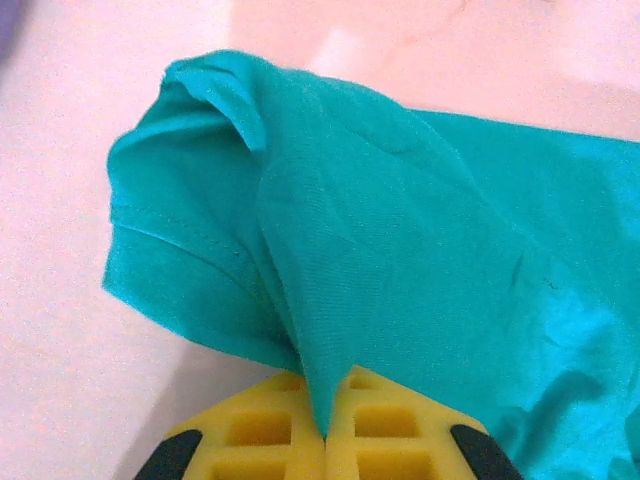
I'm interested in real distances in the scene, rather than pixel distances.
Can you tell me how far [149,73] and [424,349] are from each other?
14.8cm

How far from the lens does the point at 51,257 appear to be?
137mm

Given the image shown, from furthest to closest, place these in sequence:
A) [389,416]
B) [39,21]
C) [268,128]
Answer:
[39,21] → [268,128] → [389,416]

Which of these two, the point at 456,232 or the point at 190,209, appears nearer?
the point at 190,209

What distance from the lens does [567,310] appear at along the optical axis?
155 mm

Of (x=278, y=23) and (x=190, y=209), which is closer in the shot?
(x=190, y=209)

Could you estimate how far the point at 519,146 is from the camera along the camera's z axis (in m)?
0.174

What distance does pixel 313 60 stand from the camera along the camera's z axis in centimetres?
16.7

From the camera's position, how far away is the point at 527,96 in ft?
0.601

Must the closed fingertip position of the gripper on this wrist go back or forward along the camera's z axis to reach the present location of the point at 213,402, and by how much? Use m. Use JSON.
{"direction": "forward", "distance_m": 0.045}

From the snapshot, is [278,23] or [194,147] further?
[278,23]

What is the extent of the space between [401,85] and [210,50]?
8.2cm

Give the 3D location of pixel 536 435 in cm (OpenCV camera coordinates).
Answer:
(7.9, 7.2, 14.3)

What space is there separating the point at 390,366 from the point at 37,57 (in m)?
0.172

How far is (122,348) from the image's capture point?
0.448ft

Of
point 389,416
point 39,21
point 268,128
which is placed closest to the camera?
point 389,416

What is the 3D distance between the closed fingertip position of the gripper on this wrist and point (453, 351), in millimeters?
67

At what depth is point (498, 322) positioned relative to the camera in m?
0.149

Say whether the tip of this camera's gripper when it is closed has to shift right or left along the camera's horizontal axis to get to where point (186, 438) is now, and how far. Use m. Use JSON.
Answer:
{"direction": "left", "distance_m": 0.023}

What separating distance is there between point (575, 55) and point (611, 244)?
96 millimetres

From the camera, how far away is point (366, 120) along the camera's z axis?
14.9 cm

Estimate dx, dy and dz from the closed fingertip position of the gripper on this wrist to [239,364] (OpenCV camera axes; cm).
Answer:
(-3.1, 1.0, 4.9)

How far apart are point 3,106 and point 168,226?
0.084 metres

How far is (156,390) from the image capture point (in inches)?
5.36

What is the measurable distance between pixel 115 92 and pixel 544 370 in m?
0.197

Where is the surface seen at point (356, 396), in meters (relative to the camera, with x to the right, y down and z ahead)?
(0.007, 0.030, 0.074)

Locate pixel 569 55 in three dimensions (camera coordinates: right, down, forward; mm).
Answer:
(122, -90, 191)
